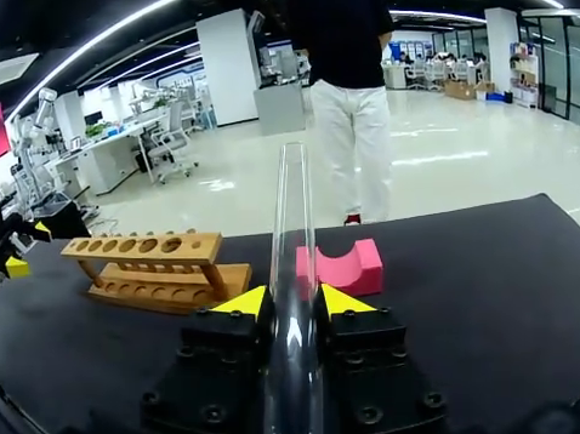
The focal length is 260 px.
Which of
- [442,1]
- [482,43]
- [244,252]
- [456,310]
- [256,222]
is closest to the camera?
[456,310]

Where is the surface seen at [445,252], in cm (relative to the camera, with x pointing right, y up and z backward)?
(18.0, -4.5, -25.8)

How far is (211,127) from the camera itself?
500.1 cm

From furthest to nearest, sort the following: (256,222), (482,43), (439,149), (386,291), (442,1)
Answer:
(482,43), (442,1), (439,149), (256,222), (386,291)

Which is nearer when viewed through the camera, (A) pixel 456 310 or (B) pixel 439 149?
(A) pixel 456 310

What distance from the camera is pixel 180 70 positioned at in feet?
17.162

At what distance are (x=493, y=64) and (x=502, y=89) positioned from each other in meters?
0.590

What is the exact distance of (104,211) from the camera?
8.223ft

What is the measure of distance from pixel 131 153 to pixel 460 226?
4.310 metres

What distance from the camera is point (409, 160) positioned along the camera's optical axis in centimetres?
221.5

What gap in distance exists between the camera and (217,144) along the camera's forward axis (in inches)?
152.08

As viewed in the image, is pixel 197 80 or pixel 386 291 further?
pixel 197 80

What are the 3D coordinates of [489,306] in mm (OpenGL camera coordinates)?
(192, -93, -183)

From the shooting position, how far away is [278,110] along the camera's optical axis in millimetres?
3569

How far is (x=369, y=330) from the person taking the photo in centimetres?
7.6

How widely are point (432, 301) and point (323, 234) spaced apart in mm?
165

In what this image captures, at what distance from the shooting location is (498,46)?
3.149 meters

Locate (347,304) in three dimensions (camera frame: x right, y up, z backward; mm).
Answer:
(23, -36, -98)

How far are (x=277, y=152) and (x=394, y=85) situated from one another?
429.0cm

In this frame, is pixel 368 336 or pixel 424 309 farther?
pixel 424 309

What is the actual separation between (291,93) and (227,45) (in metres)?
2.035

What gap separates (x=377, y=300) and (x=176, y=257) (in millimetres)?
189

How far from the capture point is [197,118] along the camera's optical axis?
193.27 inches
